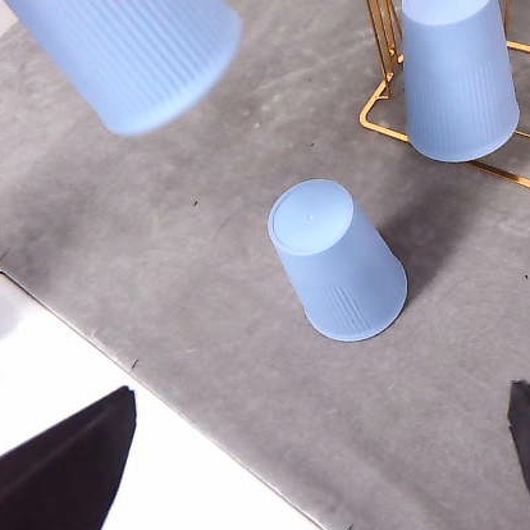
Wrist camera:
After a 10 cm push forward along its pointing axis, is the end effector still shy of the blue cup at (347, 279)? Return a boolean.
True

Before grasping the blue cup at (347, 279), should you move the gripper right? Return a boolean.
True

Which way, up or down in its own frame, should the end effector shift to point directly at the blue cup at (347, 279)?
Down

